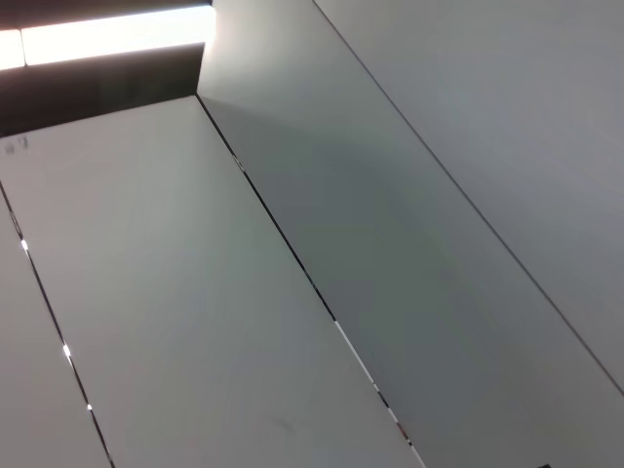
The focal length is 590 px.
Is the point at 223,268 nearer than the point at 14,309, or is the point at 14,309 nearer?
the point at 14,309

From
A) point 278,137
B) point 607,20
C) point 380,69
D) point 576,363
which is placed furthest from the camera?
point 278,137

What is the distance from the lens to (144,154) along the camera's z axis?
1132 millimetres

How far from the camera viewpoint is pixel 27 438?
32.08 inches

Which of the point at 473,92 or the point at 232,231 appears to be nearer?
the point at 473,92

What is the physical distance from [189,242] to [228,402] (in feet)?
0.970

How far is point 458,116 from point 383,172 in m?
0.165

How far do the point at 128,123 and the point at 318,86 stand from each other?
1.544 feet

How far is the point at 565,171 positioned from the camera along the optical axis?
57.8 centimetres

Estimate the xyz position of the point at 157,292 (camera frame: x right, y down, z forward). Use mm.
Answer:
(-268, 94, 985)

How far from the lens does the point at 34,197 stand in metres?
1.024

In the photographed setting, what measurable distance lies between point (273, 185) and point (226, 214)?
10.7 cm

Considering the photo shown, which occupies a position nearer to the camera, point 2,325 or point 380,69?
point 380,69

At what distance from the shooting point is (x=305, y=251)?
105.4 cm

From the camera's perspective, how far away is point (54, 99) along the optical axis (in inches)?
101.54

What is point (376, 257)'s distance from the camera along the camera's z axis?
0.886 meters

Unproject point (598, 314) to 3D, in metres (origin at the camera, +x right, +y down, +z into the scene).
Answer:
(0.280, 0.079, 0.598)

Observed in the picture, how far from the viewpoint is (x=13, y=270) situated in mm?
945

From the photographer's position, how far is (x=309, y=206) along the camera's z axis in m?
0.999

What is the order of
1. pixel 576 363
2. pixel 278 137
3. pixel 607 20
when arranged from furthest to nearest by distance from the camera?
pixel 278 137
pixel 576 363
pixel 607 20

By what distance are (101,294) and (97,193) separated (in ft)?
0.667

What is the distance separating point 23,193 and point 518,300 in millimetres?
823

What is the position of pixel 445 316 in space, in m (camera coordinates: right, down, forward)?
(0.170, 0.109, 0.795)
